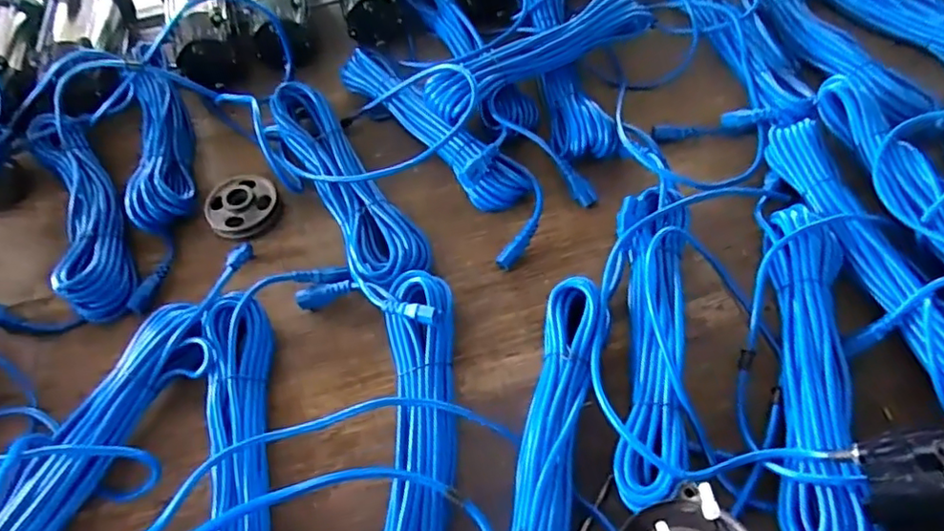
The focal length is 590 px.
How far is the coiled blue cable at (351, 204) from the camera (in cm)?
73.6
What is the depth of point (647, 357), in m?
0.564
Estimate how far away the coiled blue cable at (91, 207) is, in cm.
74.7
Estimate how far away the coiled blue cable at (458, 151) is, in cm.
77.6
